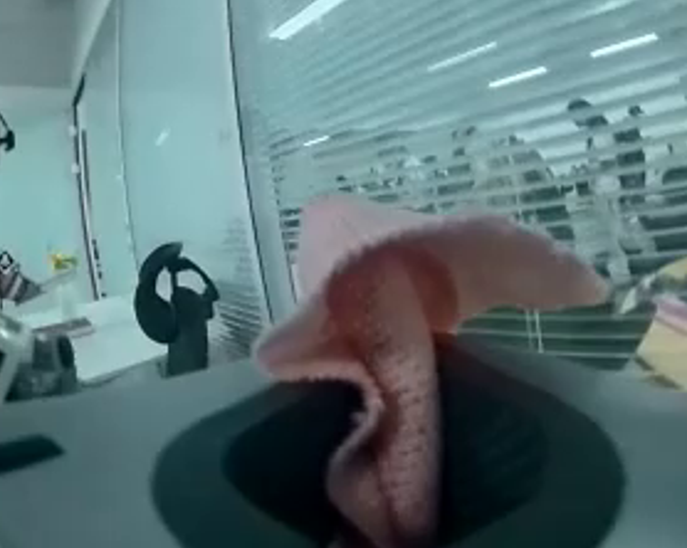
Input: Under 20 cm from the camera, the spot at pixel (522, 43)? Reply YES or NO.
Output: NO
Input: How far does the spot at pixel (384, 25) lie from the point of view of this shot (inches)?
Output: 16.5 in, roughly.
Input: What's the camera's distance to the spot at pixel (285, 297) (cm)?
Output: Maybe 76.6 cm.
